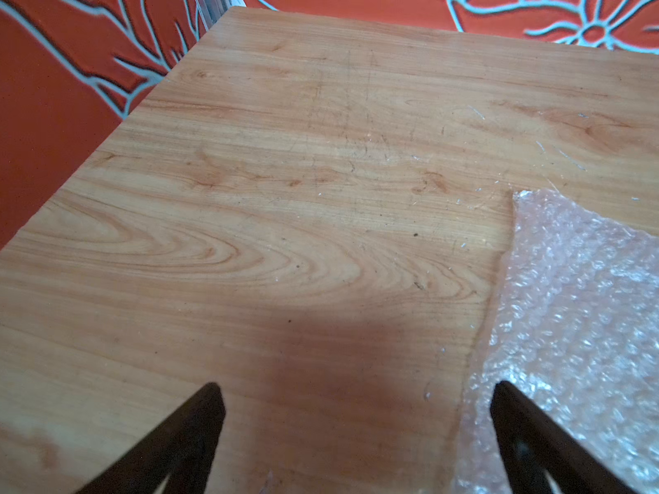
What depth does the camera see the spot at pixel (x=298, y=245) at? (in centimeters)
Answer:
Approx. 19.3 centimeters.
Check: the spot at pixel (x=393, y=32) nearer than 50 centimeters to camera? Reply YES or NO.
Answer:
YES.
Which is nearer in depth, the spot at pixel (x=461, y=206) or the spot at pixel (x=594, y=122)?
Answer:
The spot at pixel (x=461, y=206).
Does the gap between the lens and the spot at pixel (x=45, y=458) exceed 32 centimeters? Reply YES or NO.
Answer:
NO.
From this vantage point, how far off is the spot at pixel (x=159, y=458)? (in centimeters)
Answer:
Approx. 7.1 centimeters.
